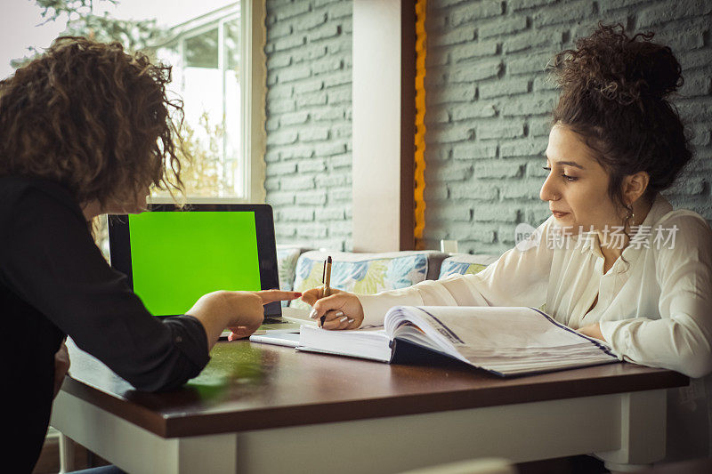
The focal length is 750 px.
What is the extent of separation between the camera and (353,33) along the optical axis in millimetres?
3834

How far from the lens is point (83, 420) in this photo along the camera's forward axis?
103cm

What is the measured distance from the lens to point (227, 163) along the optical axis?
15.6 ft

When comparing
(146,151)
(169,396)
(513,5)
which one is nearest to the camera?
(169,396)

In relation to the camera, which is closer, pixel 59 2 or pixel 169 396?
pixel 169 396

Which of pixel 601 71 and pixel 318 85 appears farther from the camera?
pixel 318 85

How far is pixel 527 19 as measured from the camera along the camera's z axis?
2998 mm

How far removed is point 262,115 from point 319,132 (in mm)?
671

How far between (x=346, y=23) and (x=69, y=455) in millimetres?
2990

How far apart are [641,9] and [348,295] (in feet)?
5.68

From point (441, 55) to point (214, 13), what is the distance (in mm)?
1888

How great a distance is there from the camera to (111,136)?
105 centimetres

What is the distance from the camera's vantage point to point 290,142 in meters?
4.55

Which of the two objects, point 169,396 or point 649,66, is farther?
point 649,66

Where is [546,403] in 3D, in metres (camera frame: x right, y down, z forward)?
(0.26, 0.23, 1.03)

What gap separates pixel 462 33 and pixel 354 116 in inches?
30.1

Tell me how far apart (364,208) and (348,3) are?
118 cm

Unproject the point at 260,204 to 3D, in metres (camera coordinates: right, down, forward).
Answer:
(-0.22, -0.07, 1.69)

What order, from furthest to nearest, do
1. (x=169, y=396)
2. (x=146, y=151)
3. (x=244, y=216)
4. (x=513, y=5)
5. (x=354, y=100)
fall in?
(x=354, y=100)
(x=513, y=5)
(x=244, y=216)
(x=146, y=151)
(x=169, y=396)

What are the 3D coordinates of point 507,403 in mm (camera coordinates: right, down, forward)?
(199, 218, 983)

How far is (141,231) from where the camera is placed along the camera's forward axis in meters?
1.52

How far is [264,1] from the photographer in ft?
15.7

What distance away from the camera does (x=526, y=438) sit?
3.33 feet
